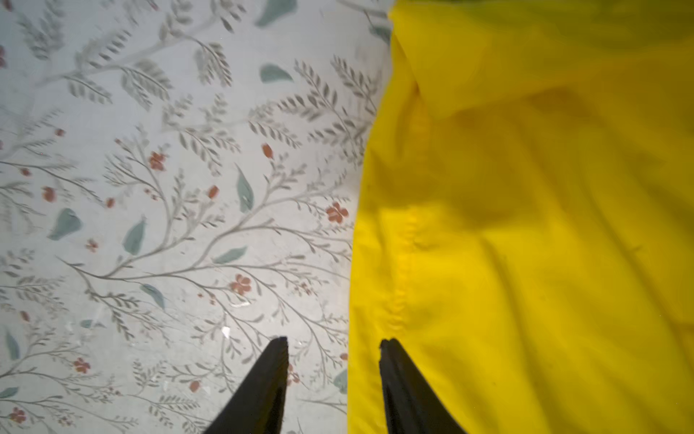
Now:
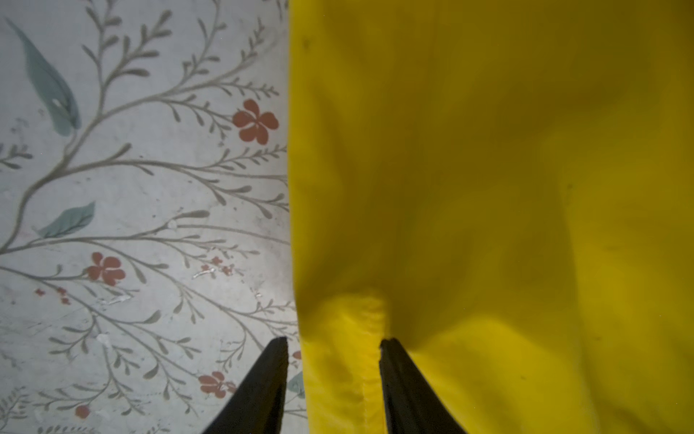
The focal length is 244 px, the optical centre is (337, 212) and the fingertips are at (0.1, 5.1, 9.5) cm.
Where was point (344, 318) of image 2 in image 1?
[376, 328]
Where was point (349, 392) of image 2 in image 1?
[377, 383]
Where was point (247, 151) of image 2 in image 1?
[330, 226]
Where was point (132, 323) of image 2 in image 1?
[245, 321]
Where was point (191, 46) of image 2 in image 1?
[312, 178]
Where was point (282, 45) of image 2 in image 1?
[354, 181]
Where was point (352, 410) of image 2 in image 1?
[378, 398]
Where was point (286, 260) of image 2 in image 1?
[344, 289]
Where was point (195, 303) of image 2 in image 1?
[285, 311]
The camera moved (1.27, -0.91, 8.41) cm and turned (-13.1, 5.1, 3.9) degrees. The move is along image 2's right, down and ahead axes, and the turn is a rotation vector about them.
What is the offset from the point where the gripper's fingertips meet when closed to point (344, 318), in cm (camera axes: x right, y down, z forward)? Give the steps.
Match in image 1: (376, 328)
Lens distortion: small, but non-square pixels can throw off triangulation
Depth ≈ 10.5 cm
Right of the camera ≈ 0.3 cm
Down from the camera ≈ 4.3 cm
From the fingertips = (right, down, depth) - fingertips = (0.3, 4.3, 10.5) - (0.1, 5.1, 9.5) = (0.2, -0.8, 1.0) cm
Between the fingers? maybe
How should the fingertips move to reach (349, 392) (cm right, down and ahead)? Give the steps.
Match in image 1: (377, 383)
Lens distortion: small
Without the rotation = (377, 383) rotated by (13.1, -5.1, -3.9) degrees = (360, 307)
Parallax in y = 307 - 392 = -85 px
Pixels from centre = 307 - 212 = 95 px
Depth = (focal length * move down - pixels from centre * move ahead) / parallax = (244 * (-0.91) - 95 * 8.41) / (-85) = (-222.04 - 798.95) / (-85) = -1020.99 / (-85) = 12.0 cm
Right of the camera ≈ 0.6 cm
Down from the camera ≈ 8.3 cm
From the fingertips = (right, down, depth) - fingertips = (0.6, 8.3, 12.0) - (0.1, 5.1, 9.5) = (0.5, 3.2, 2.5) cm
Between the fingers? no
